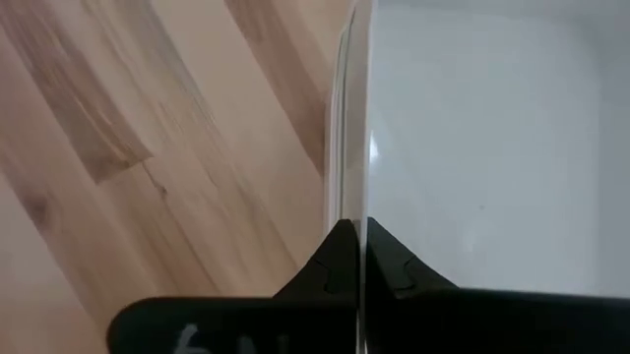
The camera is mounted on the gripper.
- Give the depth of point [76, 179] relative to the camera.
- 213 mm
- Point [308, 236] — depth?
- 228 mm
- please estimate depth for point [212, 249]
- 221 mm
